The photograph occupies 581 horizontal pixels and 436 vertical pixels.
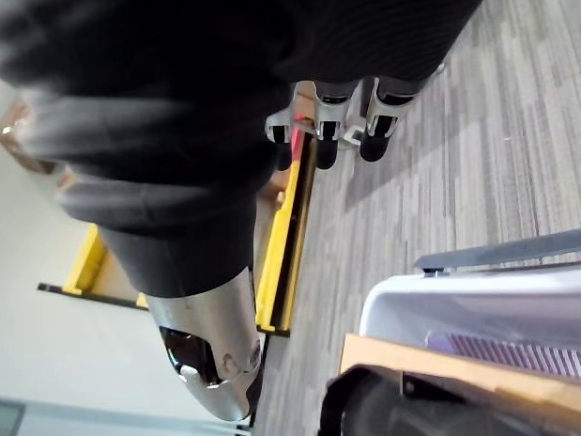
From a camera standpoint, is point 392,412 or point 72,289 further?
point 72,289

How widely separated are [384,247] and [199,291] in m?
1.160

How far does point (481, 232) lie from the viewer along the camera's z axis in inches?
30.69

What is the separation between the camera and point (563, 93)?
0.682 meters

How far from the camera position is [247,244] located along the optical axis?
74 millimetres

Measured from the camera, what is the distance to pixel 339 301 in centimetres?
136.6

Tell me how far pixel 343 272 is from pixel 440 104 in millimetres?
815

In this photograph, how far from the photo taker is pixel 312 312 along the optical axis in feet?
5.294

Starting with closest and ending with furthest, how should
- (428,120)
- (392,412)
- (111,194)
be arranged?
(111,194), (392,412), (428,120)

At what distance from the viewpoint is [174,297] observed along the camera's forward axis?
0.066m

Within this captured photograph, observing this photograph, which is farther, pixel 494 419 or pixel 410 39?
pixel 494 419

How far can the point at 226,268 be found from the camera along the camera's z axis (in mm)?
69

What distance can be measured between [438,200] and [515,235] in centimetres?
28.2

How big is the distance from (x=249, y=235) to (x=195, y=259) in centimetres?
1.5

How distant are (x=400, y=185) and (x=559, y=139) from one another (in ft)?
1.772

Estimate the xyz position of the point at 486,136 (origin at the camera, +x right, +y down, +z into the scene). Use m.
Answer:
(0.566, -0.234, 0.854)

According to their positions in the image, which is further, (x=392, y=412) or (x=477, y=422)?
(x=392, y=412)

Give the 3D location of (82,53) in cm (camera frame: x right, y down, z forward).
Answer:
(-3.1, -2.5, 4.3)

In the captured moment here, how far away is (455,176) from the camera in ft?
3.006

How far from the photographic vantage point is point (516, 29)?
855 mm

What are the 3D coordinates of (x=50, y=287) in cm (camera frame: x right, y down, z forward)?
(-140.6, 40.4, 161.7)

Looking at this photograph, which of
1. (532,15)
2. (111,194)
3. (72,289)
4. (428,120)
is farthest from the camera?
(72,289)

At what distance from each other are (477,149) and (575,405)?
891 mm
